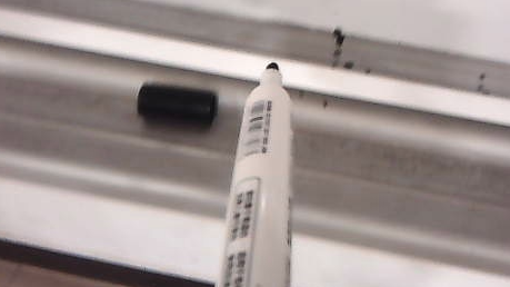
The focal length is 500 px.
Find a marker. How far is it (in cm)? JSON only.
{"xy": [253, 226], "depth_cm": 10.4}
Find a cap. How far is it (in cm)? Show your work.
Position in the image: (177, 102)
Edge pixels: (137, 101), (217, 111)
Apparent size = sqrt((217 - 137)**2 + (111 - 101)**2) = 81 px
Physical size ~ 3.4 cm
Depth = focal length * physical size / apparent size = 500 * 3.4 / 81 = 21.0 cm
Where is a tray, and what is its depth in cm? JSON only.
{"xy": [435, 169], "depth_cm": 21.5}
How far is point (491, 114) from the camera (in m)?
0.222
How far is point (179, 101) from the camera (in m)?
0.217
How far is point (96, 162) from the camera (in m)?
0.204
